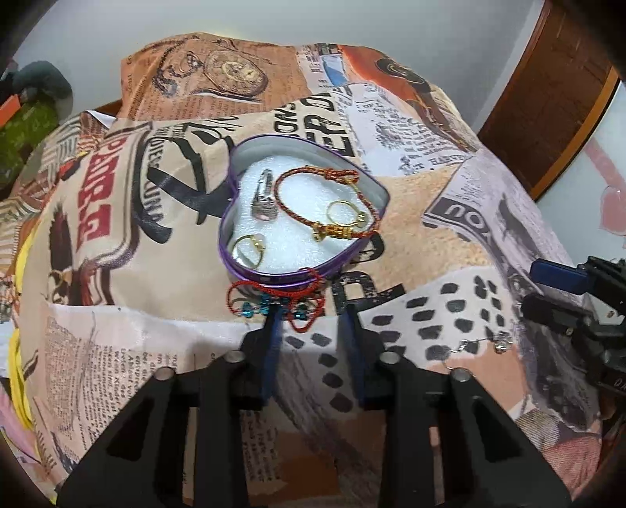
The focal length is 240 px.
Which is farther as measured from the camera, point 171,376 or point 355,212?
point 355,212

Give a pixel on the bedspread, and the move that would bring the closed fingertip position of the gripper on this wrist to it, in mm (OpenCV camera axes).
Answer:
(411, 218), offset (69, -58, 29)

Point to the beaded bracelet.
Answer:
[273, 303]

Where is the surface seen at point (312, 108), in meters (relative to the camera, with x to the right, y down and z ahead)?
(-0.001, -0.149, 0.220)

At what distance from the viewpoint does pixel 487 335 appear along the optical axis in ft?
0.31

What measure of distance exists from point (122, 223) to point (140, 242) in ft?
0.06

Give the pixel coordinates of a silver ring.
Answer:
(266, 199)

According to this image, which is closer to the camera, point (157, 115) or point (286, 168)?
point (286, 168)

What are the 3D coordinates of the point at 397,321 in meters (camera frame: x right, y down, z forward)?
(0.043, 0.035, 0.114)

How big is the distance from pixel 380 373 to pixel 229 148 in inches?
6.84

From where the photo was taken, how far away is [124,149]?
13.7 centimetres

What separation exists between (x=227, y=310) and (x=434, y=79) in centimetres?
184.2

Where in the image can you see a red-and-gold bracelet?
(328, 203)

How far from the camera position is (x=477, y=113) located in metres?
1.48

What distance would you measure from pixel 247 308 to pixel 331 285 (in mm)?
50

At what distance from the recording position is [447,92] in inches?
50.63

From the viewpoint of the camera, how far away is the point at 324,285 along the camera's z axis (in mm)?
139

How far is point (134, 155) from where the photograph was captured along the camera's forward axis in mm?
137

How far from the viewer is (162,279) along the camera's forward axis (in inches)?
4.52

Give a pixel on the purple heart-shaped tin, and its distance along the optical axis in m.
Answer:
[249,273], 0.105 m

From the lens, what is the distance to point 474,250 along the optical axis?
123mm

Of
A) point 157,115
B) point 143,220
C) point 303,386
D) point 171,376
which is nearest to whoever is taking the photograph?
point 171,376
